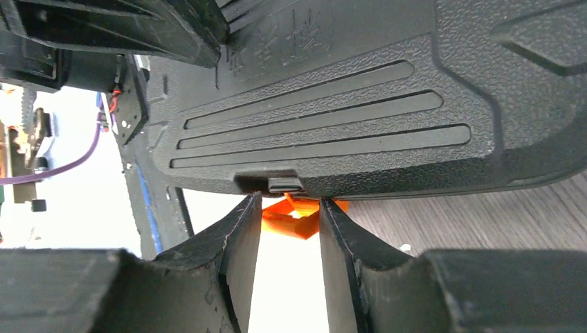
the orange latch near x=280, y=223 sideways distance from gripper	0.5cm left.
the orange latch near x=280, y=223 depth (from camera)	15.0cm.
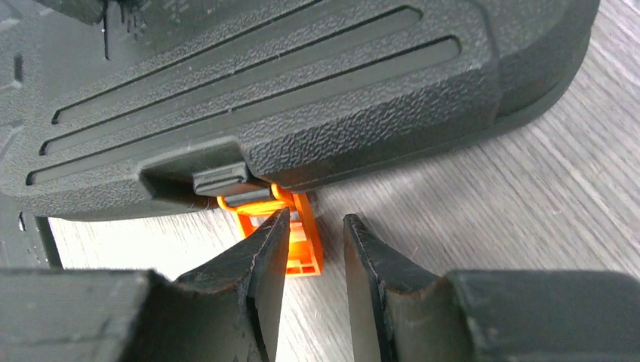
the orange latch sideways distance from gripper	0.5cm left.
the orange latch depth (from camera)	15.1cm.
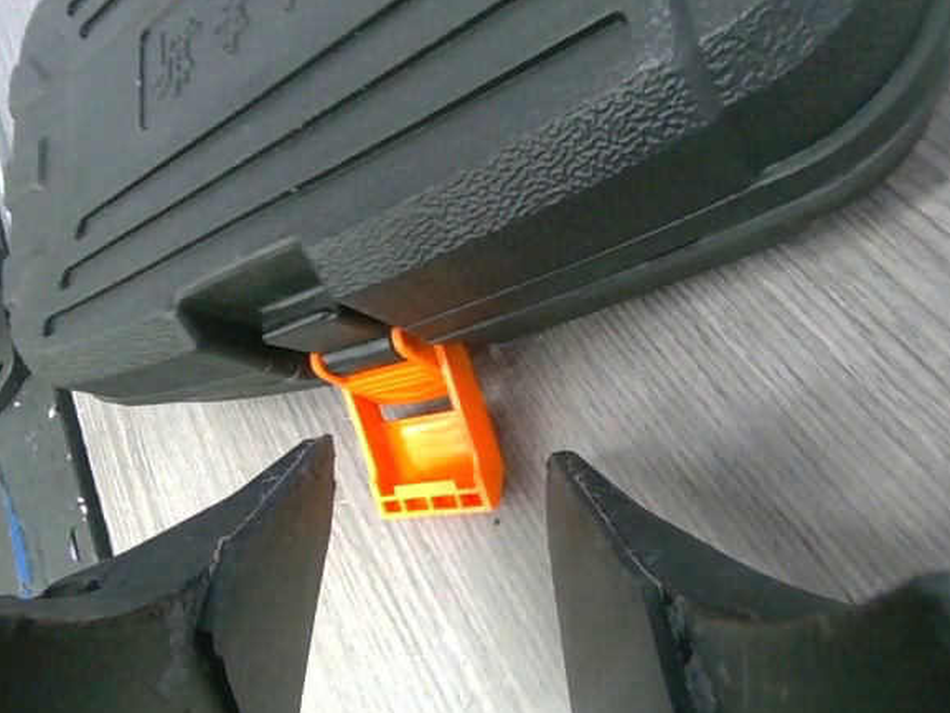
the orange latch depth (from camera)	18.1cm.
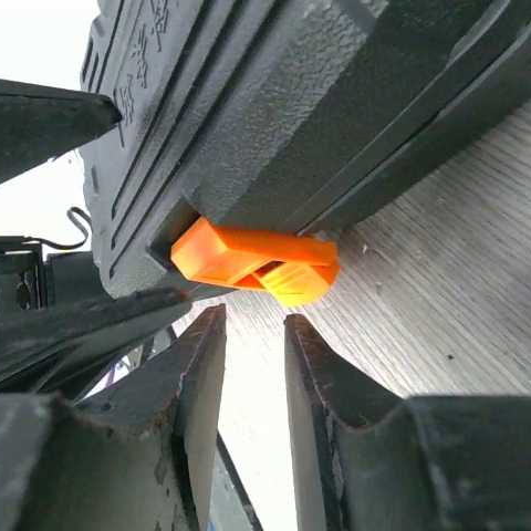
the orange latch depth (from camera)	14.7cm.
